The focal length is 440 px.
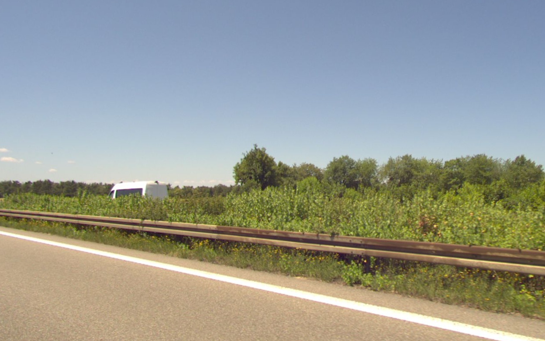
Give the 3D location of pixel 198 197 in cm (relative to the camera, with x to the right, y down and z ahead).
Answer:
(-216, 79, 1308)

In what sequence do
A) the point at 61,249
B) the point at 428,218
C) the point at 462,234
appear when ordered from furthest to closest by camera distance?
the point at 61,249 > the point at 428,218 > the point at 462,234

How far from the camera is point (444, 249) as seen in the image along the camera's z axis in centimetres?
602

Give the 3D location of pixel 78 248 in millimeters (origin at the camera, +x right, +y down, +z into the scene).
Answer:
(-5176, 2056, 12159)

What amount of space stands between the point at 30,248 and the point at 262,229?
7237 millimetres

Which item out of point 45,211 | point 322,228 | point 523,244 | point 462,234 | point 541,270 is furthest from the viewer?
point 45,211

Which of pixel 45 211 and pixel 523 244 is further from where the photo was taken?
pixel 45 211

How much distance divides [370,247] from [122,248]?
7691mm

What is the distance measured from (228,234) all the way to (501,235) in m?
5.79

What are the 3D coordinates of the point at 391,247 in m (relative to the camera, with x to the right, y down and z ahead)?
(1.85, 1.17, 6.64)

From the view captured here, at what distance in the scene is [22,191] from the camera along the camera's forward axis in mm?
25371

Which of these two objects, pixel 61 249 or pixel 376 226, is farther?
pixel 61 249

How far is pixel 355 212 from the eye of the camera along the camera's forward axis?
28.9 feet

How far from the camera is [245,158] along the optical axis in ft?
237

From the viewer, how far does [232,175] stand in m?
72.6

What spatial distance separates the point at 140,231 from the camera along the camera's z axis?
1239 cm

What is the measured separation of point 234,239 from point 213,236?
29.9 inches

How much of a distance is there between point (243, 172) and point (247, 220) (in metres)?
55.0

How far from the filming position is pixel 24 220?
20.3 meters

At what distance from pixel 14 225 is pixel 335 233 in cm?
1742

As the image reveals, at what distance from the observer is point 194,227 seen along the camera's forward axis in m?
10.4

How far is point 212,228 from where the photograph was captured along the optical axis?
391 inches

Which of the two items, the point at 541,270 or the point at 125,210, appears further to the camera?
the point at 125,210
